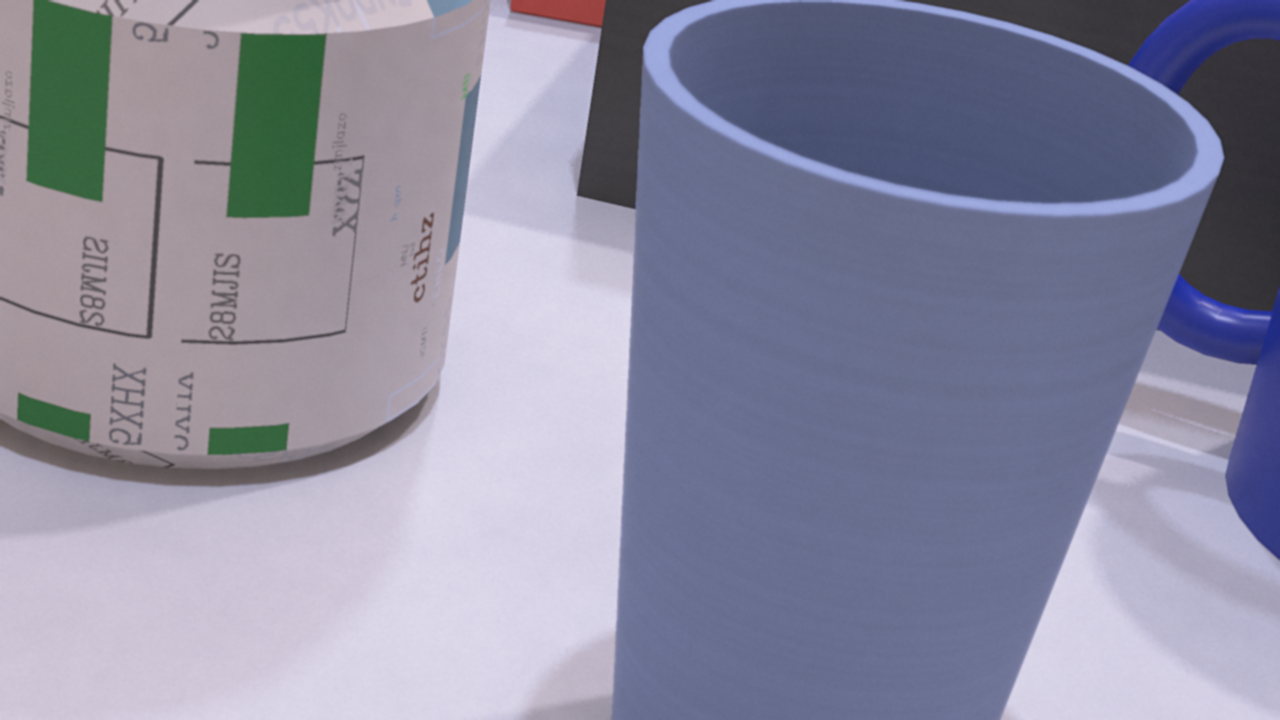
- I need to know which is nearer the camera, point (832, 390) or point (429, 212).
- The nearer to the camera, of point (832, 390) and point (429, 212), is point (832, 390).
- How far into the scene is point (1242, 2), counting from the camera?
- Point (1242, 2) has a depth from the camera of 16.0 inches.
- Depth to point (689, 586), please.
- The z-distance from the camera to point (689, 586) is 11.7 inches.
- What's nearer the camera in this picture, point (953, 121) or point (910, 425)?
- From the camera's viewpoint, the closer of point (953, 121) and point (910, 425) is point (910, 425).
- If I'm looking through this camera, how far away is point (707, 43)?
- Relative to the camera, point (707, 43) sits at a depth of 12.0 inches.
